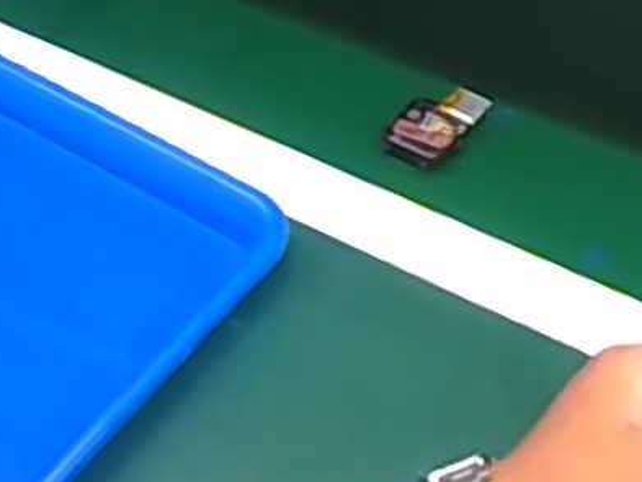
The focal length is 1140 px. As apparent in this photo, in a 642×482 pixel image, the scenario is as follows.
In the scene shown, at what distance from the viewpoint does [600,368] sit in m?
0.426

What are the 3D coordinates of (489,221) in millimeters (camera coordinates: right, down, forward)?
(86, -10, 580)

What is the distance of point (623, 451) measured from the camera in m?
0.401

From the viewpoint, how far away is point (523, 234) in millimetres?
576

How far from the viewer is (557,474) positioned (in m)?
0.406

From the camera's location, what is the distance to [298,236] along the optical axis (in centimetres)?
53.9

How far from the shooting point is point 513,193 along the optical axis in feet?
1.932

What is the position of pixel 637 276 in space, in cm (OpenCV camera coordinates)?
(15.6, 1.8, 55.8)

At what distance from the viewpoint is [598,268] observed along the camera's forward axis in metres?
0.564

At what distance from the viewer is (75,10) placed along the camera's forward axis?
710 millimetres

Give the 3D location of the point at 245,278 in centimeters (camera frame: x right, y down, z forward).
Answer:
(-3.4, 1.7, 52.6)

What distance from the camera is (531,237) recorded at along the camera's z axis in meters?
0.575
